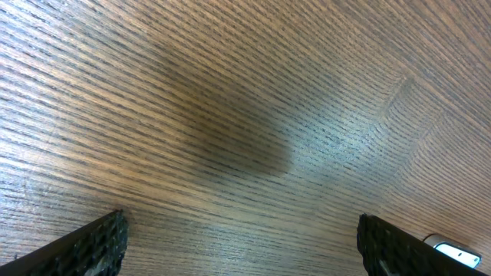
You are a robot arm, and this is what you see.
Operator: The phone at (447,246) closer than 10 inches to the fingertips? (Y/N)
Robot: Y.
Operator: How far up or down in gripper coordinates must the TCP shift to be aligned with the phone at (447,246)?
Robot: 2.9 inches down.
